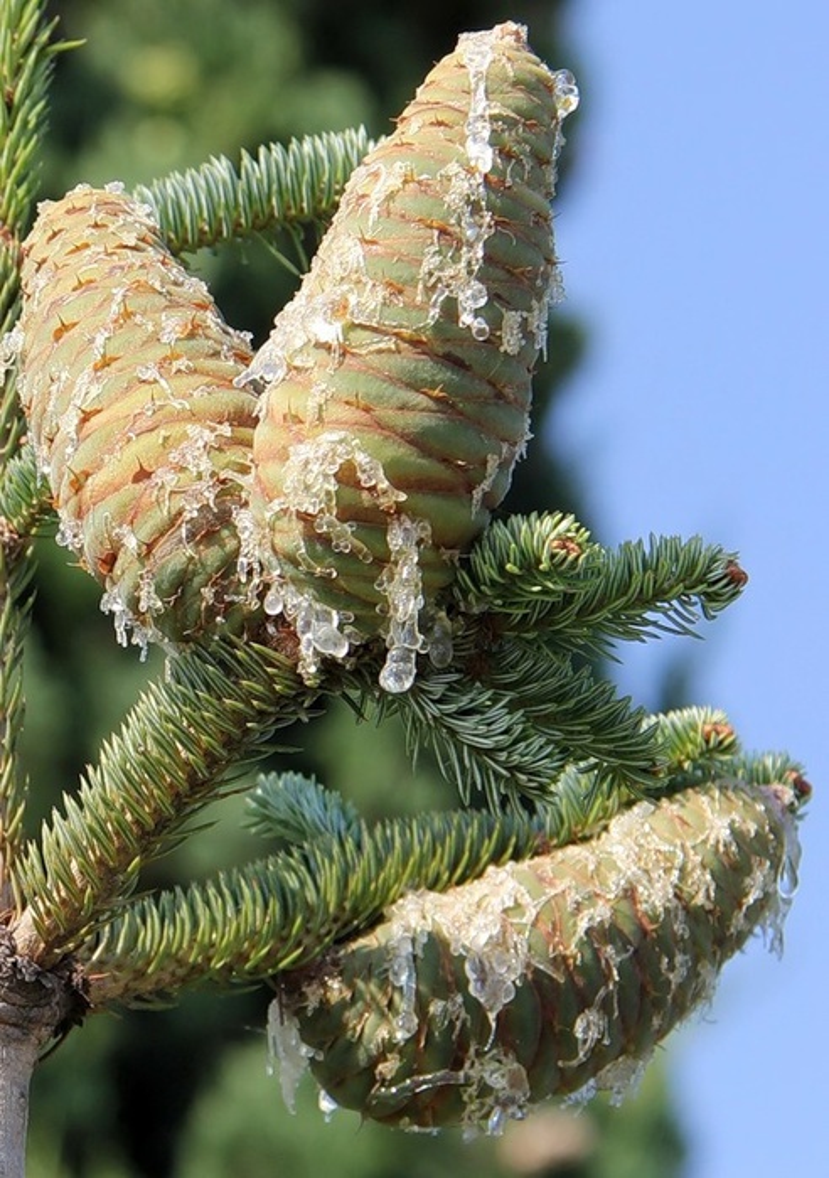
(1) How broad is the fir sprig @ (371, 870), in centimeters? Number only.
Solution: 3.0
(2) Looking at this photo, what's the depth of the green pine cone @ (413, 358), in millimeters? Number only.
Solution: 444
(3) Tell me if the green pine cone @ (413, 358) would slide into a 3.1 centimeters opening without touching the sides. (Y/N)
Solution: N.
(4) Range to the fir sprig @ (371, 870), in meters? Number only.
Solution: 0.526
